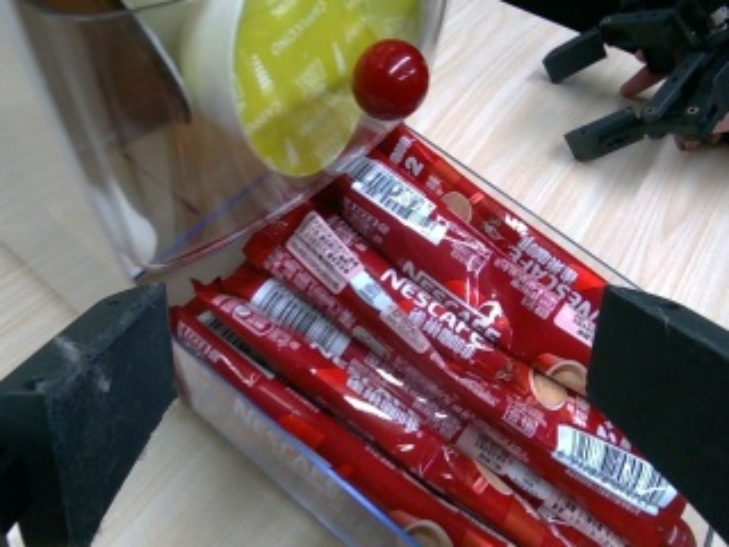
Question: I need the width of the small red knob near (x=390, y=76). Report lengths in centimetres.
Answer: 1.7 cm

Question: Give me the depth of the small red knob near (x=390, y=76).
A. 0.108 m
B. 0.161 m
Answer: A.

